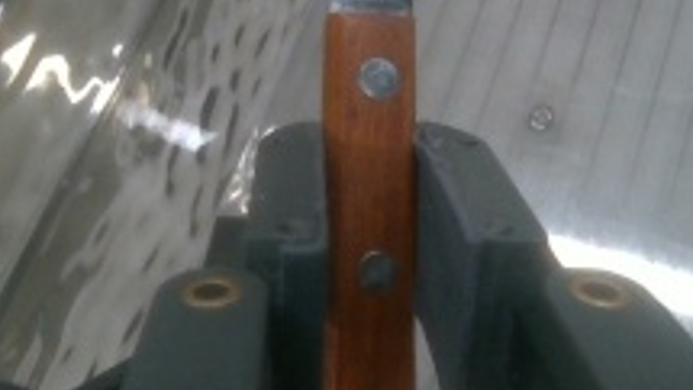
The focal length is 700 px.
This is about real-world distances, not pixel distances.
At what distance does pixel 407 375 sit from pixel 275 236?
28 millimetres

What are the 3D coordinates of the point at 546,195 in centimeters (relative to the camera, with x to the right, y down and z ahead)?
(5.2, 0.0, 18.7)

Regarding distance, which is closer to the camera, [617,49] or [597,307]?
[597,307]

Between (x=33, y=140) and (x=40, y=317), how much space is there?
5.5 centimetres

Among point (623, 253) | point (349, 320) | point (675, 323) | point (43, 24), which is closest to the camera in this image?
point (675, 323)

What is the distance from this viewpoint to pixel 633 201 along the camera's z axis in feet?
0.604

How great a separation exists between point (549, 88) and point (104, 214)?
129mm

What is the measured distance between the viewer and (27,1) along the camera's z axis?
139mm

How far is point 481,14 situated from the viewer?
201 millimetres

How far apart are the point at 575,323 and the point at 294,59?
14.9 centimetres

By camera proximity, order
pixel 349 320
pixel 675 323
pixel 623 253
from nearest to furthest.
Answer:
pixel 675 323
pixel 349 320
pixel 623 253

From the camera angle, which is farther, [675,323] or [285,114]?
[285,114]

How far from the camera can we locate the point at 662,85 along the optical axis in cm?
19.1

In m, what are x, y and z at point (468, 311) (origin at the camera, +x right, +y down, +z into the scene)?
(0.012, 0.012, 0.073)

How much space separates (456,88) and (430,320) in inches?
4.80

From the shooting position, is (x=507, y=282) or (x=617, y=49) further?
(x=617, y=49)

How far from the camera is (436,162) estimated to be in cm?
8.4

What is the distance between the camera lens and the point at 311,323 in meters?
0.072

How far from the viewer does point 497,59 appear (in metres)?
0.197

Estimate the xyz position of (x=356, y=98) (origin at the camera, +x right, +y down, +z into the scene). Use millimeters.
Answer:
(1, -12, 87)

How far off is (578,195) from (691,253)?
3.0 cm

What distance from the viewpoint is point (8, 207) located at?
157 mm

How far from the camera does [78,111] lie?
171 mm
